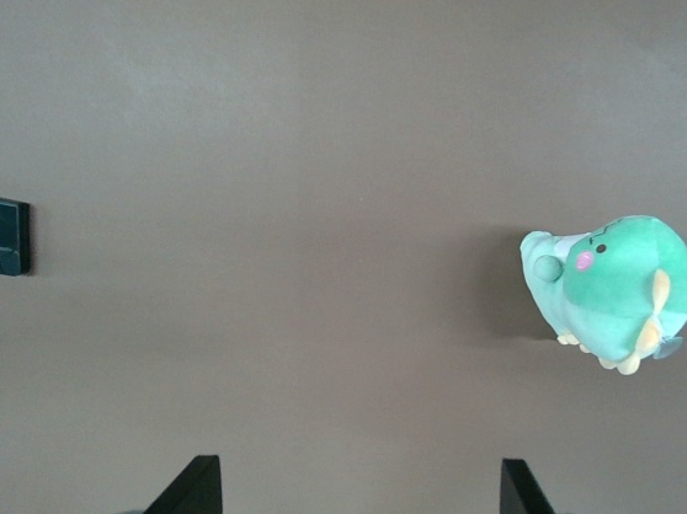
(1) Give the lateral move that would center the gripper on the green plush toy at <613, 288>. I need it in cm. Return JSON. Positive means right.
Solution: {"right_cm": 18.6}
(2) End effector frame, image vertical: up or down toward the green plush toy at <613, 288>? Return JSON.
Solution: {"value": "up"}
